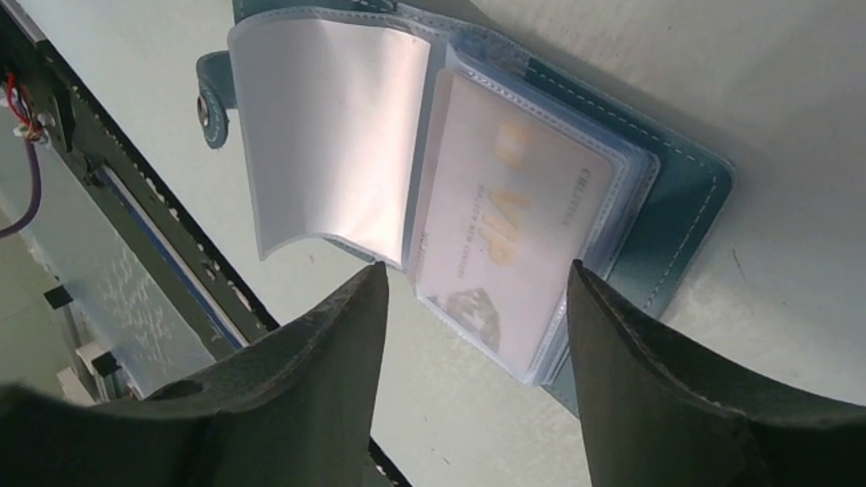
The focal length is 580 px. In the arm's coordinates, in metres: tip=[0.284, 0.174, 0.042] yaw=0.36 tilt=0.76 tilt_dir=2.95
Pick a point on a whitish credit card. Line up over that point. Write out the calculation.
Whitish credit card: at (521, 181)
Where the gripper would land: (516, 246)
Gap right in the image ≈ 0.000 m
Gap up in the image ≈ 0.021 m
Image right, in the arm's axes = (cos(yaw), sin(yaw)) = (cos(0.36), sin(0.36)) = (0.936, 0.352)
Image up, in the arm's axes = (-sin(yaw), cos(yaw)) = (-0.352, 0.936)
Move = gap right × image right + gap up × image up = 0.000 × (0.936, 0.352) + 0.021 × (-0.352, 0.936) = (-0.007, 0.020) m
Goal = tip + move = (0.284, 0.174) + (-0.007, 0.020) = (0.277, 0.194) m
Distance to move = √((-0.007)² + 0.020²) = 0.021 m
Lined up before the move (within 0.02 m)? 0.021 ≥ 0.02, so no
